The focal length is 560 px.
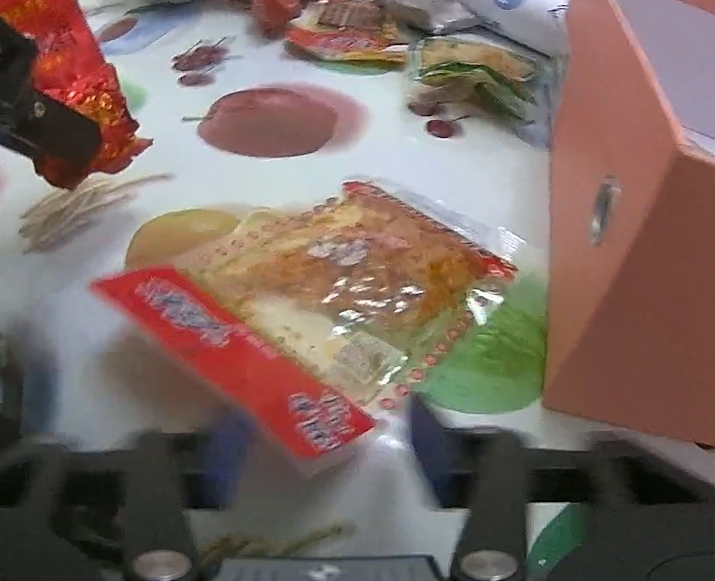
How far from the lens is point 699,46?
0.33 metres

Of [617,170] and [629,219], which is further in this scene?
[617,170]

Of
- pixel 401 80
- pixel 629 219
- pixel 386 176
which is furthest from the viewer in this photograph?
pixel 401 80

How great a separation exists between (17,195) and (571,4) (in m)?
0.37

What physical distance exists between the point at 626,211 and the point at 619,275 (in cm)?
2.0

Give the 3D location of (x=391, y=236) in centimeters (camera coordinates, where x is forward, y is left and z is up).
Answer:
(25.0, -1.5, 2.4)

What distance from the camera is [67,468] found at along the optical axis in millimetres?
75

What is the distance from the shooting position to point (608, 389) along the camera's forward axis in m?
0.18

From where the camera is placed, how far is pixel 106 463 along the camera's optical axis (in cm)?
7.9

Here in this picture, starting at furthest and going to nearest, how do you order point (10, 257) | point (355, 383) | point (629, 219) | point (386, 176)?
point (386, 176)
point (10, 257)
point (355, 383)
point (629, 219)

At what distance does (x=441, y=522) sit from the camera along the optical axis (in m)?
0.17

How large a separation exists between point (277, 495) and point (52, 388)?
0.10 metres

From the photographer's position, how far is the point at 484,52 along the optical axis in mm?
369

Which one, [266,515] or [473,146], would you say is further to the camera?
[473,146]

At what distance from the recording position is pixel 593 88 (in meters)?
0.23

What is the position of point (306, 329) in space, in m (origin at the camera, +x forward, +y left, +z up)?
(0.208, 0.019, -0.015)

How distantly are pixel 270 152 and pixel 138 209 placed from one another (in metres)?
0.08

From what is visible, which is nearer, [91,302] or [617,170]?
[617,170]

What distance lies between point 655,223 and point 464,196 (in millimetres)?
161

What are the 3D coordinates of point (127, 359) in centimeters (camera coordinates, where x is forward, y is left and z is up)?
(19.9, 8.7, -2.7)

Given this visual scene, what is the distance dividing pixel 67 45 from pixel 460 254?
7.59 inches

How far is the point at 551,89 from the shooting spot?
1.196 ft

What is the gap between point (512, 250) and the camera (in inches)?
10.37
